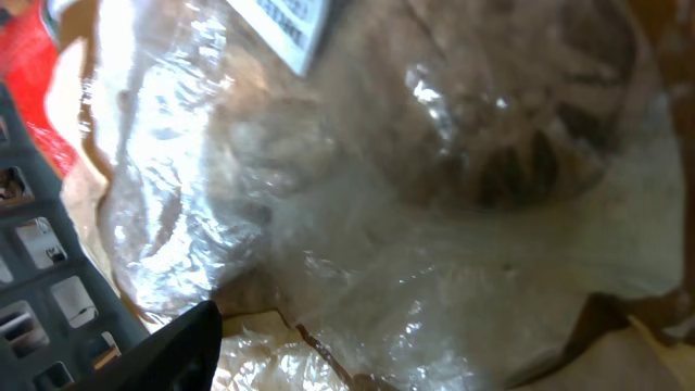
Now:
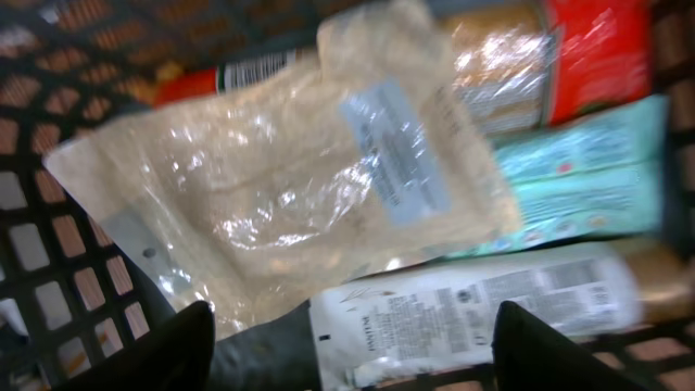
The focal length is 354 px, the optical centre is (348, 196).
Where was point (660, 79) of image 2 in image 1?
out of view
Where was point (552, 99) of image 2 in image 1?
out of view
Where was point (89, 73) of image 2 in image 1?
out of view
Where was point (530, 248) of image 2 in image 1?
out of view
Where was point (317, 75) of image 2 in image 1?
out of view
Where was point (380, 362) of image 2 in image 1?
out of view
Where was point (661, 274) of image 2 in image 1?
out of view
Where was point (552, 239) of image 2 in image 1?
out of view
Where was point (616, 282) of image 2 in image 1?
out of view
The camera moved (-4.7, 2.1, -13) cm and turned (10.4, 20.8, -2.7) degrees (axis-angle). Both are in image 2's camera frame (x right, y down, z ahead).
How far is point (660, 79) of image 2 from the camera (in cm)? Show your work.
In image 1: out of view, so can't triangulate
Estimated depth: about 19.8 cm
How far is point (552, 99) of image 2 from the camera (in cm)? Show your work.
In image 1: out of view, so can't triangulate
Estimated depth: about 19.1 cm
